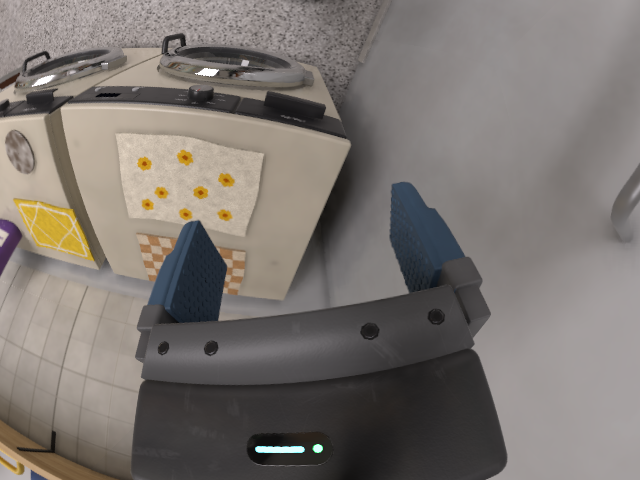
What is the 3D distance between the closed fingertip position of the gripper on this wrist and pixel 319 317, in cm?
7.1

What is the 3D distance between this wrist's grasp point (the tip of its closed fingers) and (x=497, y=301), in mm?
323

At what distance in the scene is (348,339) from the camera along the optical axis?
2.36 inches

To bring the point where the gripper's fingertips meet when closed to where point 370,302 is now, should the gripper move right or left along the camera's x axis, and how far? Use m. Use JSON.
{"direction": "right", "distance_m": 0.024}

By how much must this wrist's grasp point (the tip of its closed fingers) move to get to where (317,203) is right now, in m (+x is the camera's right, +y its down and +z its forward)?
(0.006, -0.071, 0.404)

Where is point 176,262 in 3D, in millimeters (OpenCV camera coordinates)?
(-62, 10, 99)

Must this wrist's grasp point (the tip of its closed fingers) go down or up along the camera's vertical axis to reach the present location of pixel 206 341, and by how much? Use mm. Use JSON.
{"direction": "down", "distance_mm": 34}

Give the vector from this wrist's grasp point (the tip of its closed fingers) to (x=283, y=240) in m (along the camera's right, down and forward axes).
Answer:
(-0.076, 0.007, 0.480)

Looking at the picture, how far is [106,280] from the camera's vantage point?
672mm

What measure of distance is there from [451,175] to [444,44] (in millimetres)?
347

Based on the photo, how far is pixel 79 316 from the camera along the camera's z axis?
547 mm

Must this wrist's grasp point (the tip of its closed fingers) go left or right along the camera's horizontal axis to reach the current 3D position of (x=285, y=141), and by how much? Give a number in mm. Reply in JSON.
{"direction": "left", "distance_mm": 49}

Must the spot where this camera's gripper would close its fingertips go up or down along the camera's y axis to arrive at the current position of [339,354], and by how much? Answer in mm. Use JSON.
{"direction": "down", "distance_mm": 33}

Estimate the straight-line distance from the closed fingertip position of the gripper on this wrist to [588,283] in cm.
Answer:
31.2

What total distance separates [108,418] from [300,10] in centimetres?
159.5

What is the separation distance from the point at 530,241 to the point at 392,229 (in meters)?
0.270

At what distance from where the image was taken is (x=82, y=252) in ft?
1.848

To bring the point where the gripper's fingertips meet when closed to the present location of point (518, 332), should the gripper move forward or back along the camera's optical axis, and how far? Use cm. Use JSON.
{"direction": "forward", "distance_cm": 12.0}

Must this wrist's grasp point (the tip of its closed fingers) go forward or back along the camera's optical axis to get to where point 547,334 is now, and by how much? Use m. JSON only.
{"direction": "forward", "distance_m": 0.078}

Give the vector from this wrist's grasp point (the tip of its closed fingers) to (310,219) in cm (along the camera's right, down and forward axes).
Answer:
(-1.0, -4.0, 43.7)
